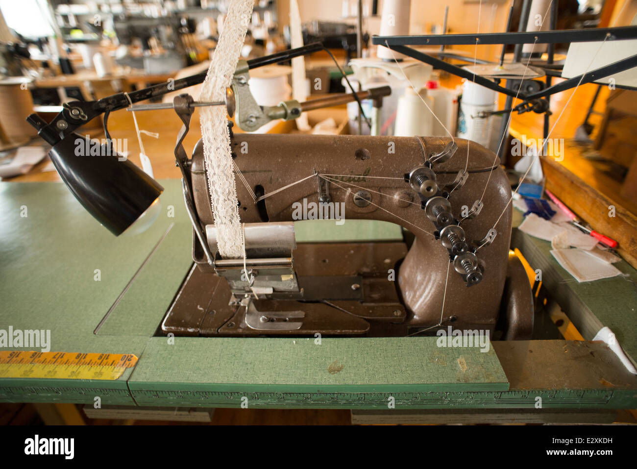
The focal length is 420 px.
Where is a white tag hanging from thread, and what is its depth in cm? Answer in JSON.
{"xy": [142, 151], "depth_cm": 55.4}
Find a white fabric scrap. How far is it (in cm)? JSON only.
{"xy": [556, 231], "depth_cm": 68.2}
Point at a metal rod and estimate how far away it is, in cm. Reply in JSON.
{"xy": [197, 78], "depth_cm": 50.5}
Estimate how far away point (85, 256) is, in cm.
68.8
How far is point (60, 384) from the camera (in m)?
0.486
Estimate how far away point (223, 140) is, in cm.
47.9
